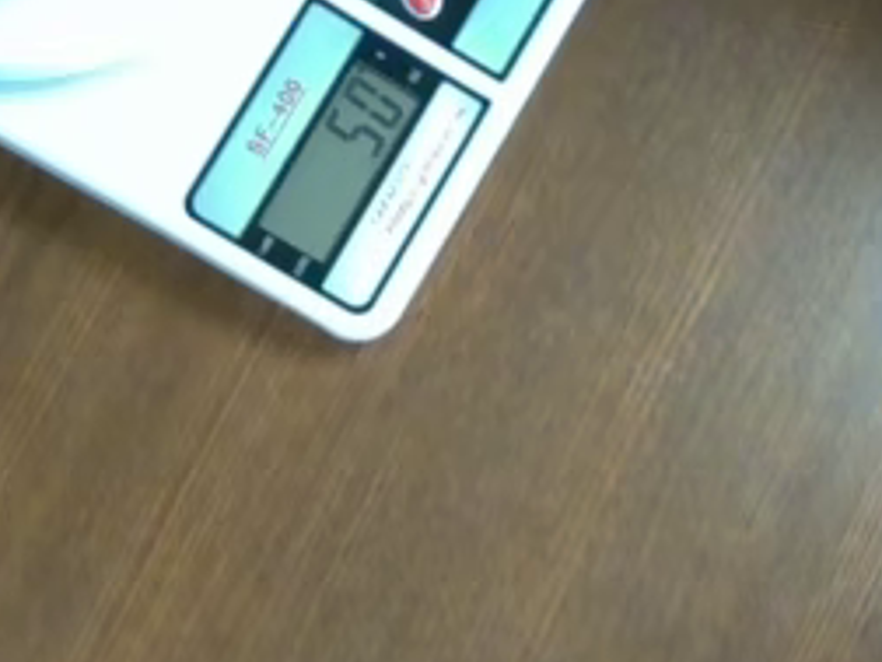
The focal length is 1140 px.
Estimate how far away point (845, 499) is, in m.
0.31
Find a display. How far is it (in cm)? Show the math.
Location: (351, 145)
Edges: (291, 245), (390, 79)
Apparent size = √((390 - 291)² + (245 - 79)²) = 193 px
Real size ≈ 5.1 cm
Depth = focal length × real size / apparent size = 1140 × 5.1 / 193 = 30.1 cm
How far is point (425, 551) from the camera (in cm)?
30.6
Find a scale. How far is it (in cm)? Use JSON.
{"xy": [257, 61], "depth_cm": 29.6}
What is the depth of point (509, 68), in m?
0.30
